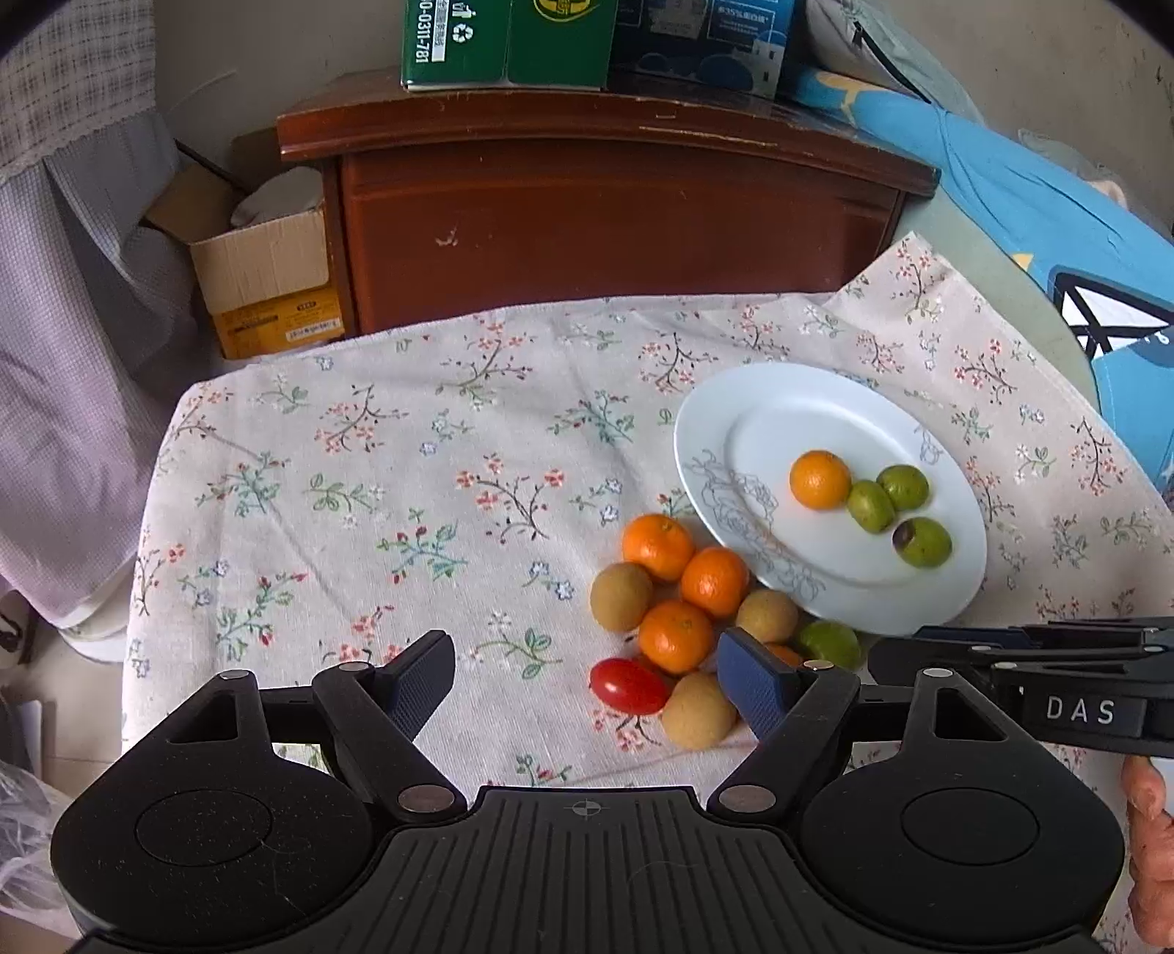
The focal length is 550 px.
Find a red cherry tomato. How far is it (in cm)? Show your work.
Pixel: (625, 687)
Edges: (592, 668), (663, 706)
Span in pixels = sqrt((663 - 592)^2 + (706 - 668)^2) = 81 px
Actual span: about 3.1 cm
Distance = focal length * actual span / span in pixels = 550 * 3.1 / 81 = 21.0 cm
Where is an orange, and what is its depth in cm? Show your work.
Pixel: (654, 541)
Edges: (627, 527), (687, 561)
Span in pixels = sqrt((687 - 627)^2 + (561 - 527)^2) = 69 px
Actual span: about 3.1 cm
Distance = focal length * actual span / span in pixels = 550 * 3.1 / 69 = 24.7 cm
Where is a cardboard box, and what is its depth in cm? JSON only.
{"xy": [723, 51], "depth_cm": 40.0}
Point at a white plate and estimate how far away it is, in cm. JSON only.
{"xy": [752, 419], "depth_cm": 32.2}
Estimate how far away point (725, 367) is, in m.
0.353
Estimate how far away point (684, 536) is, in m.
0.239
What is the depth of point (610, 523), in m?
0.266
